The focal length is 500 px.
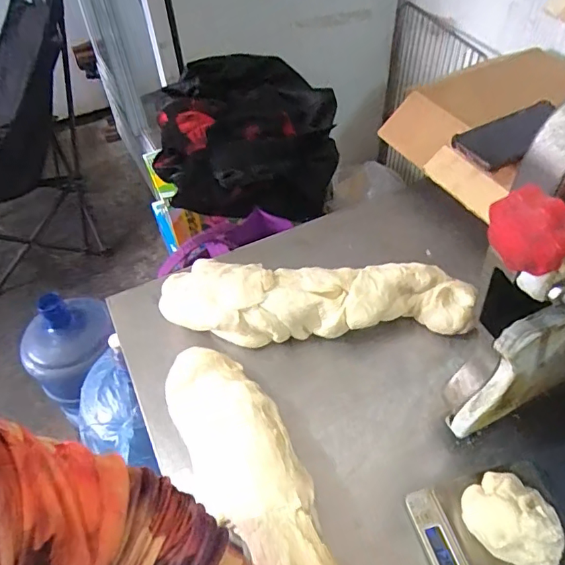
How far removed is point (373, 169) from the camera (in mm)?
1085

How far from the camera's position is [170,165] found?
960 mm

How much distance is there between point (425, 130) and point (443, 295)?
0.999 feet

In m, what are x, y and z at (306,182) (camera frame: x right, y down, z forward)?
(0.046, -0.200, 1.001)

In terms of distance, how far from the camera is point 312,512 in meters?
0.417

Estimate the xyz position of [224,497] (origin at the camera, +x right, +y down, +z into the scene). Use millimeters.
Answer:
(-50, 186, 428)

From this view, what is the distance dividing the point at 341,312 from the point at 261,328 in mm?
93

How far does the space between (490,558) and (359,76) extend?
4.397ft

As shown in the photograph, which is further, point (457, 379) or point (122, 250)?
point (122, 250)

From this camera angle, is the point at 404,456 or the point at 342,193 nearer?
the point at 404,456

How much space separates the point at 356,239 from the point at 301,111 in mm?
465

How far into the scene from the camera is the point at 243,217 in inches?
38.45

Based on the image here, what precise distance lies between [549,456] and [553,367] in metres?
0.113

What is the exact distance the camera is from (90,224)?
6.379 ft

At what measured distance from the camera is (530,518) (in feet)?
1.257

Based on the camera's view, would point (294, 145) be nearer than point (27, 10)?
Yes

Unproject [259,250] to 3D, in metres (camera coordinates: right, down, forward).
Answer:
(-0.032, -0.045, 0.701)

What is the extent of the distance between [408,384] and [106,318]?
2.753ft

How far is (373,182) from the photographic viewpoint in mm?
1099

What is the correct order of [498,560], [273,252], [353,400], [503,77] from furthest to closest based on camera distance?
1. [503,77]
2. [273,252]
3. [353,400]
4. [498,560]

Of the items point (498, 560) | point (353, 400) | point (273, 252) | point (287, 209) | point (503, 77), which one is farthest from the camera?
point (287, 209)

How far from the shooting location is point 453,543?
1.418 feet

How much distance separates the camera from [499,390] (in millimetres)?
438
